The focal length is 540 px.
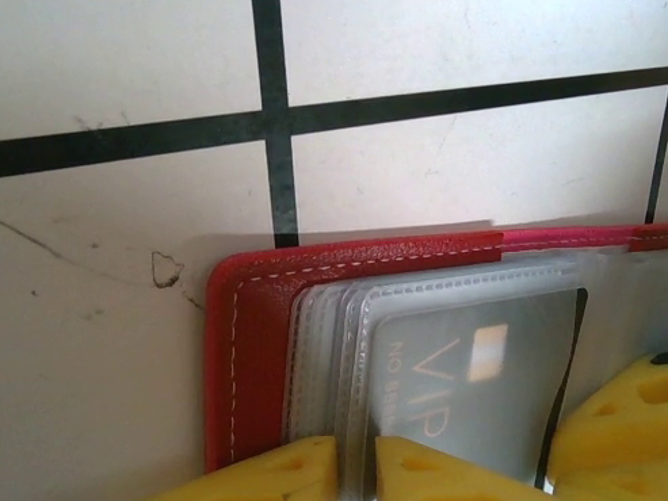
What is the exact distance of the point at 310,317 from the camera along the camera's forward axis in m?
0.08

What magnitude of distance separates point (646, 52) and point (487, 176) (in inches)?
1.95

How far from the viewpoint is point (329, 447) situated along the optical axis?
8.3cm

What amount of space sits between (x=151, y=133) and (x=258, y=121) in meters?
0.01

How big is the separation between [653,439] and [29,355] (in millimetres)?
120

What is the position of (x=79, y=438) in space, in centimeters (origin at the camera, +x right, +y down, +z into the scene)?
(-3.5, 2.6, 7.3)

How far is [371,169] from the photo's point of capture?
8.5cm

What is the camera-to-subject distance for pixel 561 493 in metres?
0.11

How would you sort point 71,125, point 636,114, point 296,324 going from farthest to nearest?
point 636,114 > point 296,324 > point 71,125

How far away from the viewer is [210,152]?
0.07 meters

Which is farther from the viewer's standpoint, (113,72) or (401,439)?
(401,439)

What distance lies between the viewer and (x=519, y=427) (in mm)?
114

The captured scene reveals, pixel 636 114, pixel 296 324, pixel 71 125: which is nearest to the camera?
pixel 71 125

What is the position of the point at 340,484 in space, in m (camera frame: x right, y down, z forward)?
(0.001, 0.041, 0.093)

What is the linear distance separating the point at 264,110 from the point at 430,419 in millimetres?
63

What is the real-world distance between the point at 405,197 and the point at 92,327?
0.05 meters

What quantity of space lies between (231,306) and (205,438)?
2.2 cm

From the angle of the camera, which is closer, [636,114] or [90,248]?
[90,248]

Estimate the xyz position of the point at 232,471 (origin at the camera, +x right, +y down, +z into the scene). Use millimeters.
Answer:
(-14, 31, 75)

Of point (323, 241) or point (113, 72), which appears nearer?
point (113, 72)

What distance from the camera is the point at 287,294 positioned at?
8.1cm

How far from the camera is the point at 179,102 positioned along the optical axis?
6.7cm

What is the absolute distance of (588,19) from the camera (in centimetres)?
10.0
